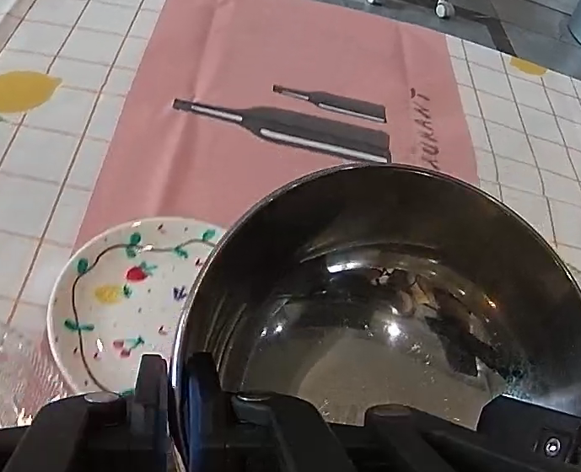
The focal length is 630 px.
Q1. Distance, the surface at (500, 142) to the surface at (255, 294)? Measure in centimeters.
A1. 43.0 centimeters

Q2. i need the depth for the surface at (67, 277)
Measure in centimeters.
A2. 34.3 centimeters

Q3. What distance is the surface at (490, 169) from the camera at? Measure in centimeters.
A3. 52.0 centimeters

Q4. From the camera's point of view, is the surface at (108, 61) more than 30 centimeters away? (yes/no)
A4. yes

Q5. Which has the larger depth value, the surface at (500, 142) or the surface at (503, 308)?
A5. the surface at (500, 142)

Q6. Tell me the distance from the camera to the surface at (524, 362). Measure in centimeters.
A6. 19.7 centimeters

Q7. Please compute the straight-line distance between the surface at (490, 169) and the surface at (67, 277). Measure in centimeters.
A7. 35.6 centimeters

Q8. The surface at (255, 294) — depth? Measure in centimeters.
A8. 18.2 centimeters

